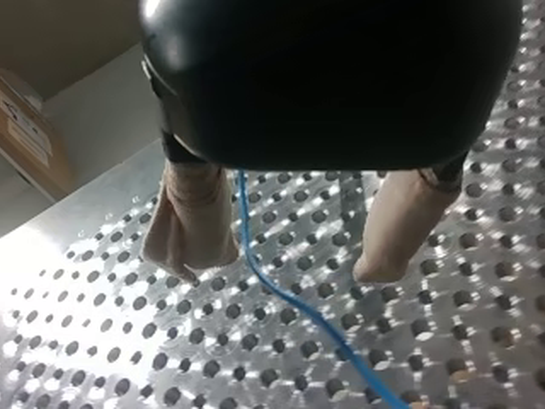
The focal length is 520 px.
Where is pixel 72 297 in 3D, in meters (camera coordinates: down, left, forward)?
(0.052, 0.111, 0.287)

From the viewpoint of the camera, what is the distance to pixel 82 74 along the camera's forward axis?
231.8 cm

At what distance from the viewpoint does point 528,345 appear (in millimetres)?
176

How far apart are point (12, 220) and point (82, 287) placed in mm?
1313

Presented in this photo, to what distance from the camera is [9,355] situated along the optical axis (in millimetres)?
274

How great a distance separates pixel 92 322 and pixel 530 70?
0.259 meters

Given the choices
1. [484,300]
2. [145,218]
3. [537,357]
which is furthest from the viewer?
[145,218]

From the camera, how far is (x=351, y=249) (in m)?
0.233

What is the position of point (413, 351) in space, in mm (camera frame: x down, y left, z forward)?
(54, -52, 190)

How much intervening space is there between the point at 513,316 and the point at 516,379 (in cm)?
2.4

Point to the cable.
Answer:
(314,316)

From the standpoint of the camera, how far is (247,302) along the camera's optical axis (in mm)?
237

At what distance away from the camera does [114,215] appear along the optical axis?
1.058ft

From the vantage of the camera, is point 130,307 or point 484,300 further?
point 130,307

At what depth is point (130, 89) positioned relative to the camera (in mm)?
2034

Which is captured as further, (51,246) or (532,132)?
(51,246)

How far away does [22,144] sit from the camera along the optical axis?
4.711 ft

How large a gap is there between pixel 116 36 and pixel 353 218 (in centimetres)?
232.5
